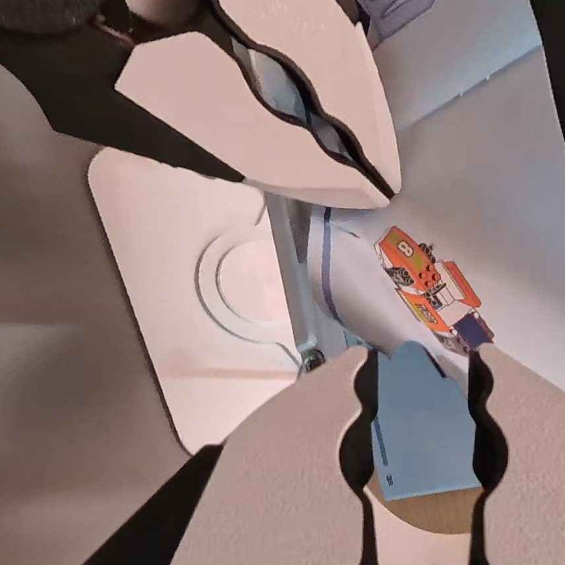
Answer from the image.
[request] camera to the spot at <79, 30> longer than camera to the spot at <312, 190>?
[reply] no
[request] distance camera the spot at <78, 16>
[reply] 0.164 m
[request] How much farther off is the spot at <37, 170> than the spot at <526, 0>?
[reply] 0.233 m
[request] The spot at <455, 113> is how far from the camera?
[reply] 0.188 m
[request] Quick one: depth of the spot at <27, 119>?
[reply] 0.418 m
